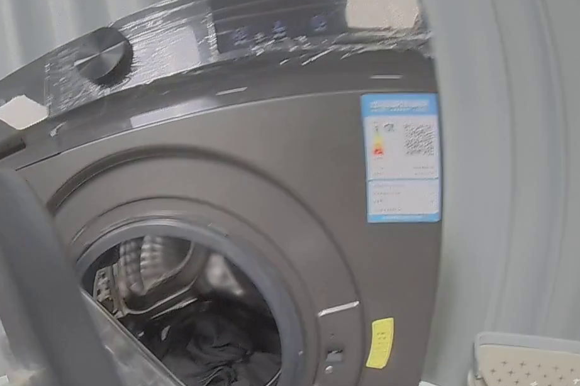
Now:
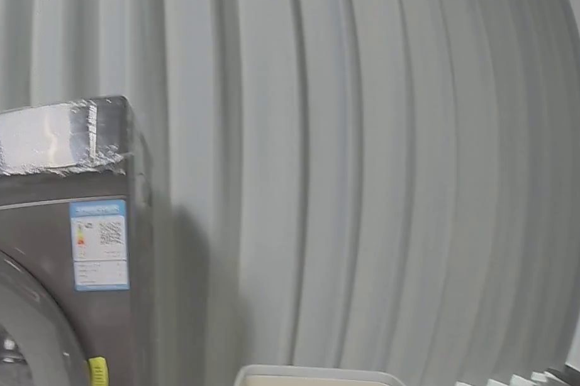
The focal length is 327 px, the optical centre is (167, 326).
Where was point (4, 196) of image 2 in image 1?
[251, 90]
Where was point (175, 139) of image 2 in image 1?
hidden
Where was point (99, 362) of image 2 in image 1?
[386, 324]
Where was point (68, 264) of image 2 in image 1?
[357, 185]
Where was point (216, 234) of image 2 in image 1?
hidden
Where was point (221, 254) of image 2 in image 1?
hidden
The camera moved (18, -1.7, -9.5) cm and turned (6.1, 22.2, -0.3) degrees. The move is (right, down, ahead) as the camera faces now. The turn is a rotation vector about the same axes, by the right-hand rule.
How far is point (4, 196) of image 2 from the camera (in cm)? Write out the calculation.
Same point in image 1: (251, 90)
Lens distortion: too large to triangulate
Depth ≈ 36.5 cm
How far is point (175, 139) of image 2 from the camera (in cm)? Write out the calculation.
Same point in image 1: hidden, so can't triangulate
Depth ≈ 84.1 cm
